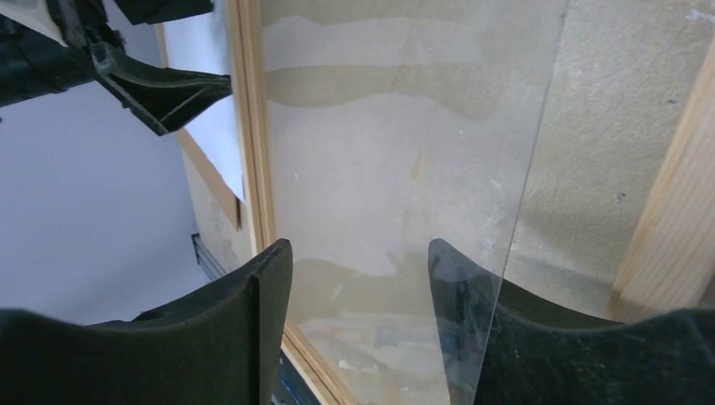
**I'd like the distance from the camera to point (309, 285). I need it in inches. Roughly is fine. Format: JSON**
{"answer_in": 14}

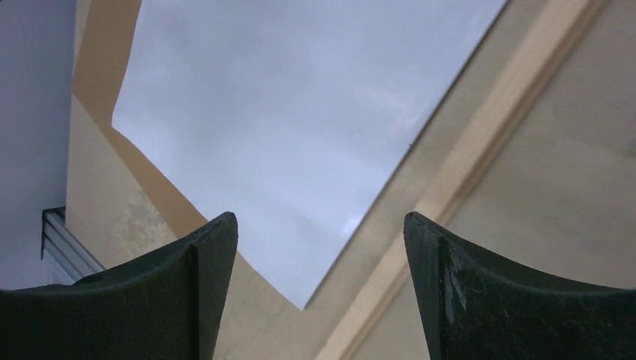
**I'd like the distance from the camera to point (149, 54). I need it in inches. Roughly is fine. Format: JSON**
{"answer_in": 13}

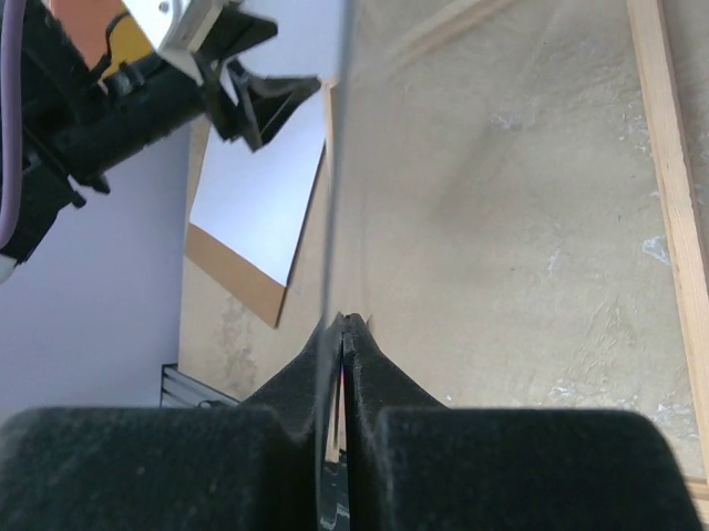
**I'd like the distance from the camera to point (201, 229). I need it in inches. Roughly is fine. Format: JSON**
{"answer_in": 32}

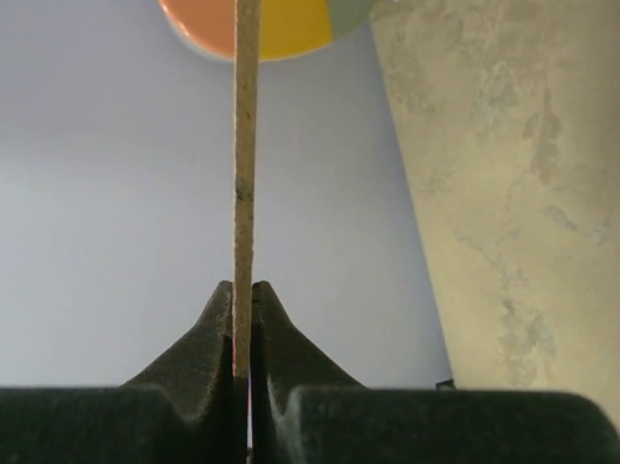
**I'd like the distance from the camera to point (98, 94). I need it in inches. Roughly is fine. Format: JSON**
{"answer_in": 26}

